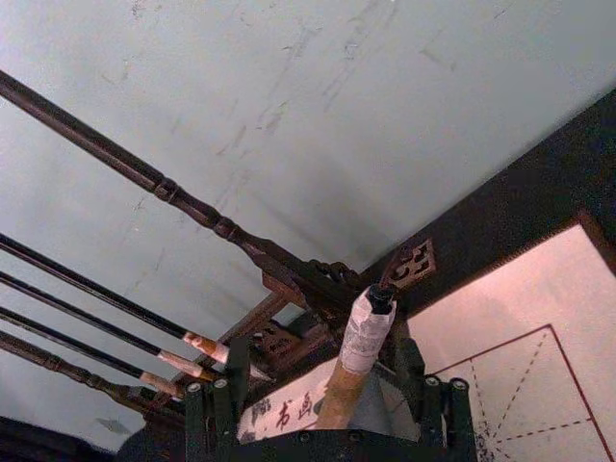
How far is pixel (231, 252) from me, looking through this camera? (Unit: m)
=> roughly 0.411 m
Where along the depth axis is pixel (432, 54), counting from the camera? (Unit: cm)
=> roughly 26.2 cm
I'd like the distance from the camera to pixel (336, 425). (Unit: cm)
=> roughly 16.3 cm
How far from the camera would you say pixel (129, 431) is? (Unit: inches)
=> roughly 31.1 in
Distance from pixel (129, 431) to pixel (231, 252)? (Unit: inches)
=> roughly 24.4 in
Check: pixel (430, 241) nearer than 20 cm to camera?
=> no
